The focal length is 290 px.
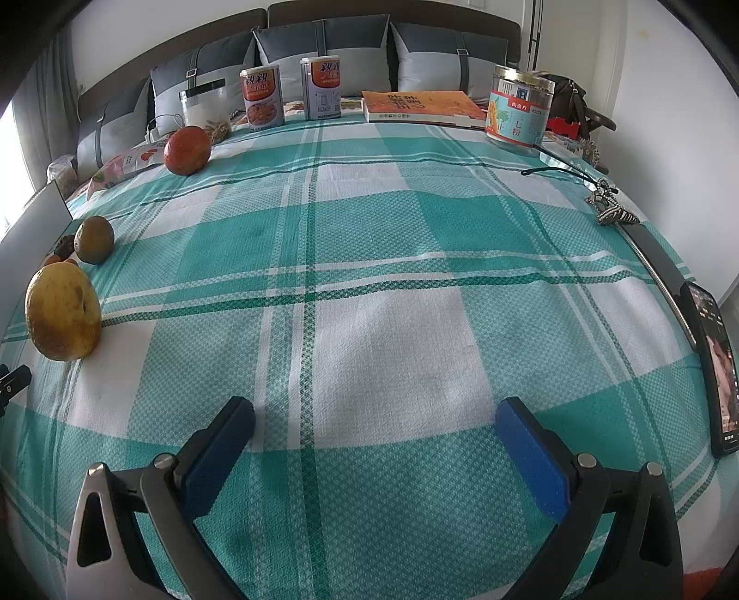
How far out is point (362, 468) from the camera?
3.74 inches

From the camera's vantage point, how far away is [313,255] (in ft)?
0.54

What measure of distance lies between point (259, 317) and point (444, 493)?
0.387 ft

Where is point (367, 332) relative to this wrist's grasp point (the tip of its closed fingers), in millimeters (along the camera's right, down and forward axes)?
(-4, -29, 2)

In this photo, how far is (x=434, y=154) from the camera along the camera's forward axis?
0.890 ft

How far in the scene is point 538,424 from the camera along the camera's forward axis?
0.263 ft

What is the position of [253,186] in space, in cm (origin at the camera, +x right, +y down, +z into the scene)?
(-11.3, -12.3, 23.0)

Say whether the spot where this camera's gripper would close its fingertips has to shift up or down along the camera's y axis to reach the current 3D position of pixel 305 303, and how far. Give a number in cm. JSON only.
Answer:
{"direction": "up", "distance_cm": 4.3}

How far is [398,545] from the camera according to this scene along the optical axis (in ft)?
0.25

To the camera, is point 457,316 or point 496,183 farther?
point 496,183

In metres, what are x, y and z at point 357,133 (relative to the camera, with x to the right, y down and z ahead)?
(-0.022, -0.245, 0.322)

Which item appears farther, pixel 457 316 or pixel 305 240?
pixel 305 240

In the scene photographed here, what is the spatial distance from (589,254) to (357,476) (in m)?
0.22

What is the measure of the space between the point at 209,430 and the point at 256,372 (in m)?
0.04

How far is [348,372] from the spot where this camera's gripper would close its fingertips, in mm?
20

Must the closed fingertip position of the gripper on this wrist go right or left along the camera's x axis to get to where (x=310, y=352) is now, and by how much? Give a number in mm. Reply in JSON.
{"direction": "left", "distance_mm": 30}

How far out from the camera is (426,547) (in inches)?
2.96

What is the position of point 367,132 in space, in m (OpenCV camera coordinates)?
(-0.009, -0.251, 0.326)

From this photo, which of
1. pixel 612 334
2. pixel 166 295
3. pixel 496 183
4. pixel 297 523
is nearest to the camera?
pixel 297 523

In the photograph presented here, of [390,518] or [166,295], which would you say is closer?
[390,518]

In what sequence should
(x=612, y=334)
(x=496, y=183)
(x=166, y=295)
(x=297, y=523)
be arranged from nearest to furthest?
(x=297, y=523) → (x=612, y=334) → (x=166, y=295) → (x=496, y=183)

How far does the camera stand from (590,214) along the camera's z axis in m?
0.21

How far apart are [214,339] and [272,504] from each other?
8.6cm

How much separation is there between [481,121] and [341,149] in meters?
0.26

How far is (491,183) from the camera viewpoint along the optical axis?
23.0 cm

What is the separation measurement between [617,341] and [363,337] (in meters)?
0.15

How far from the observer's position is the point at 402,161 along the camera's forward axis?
0.25m
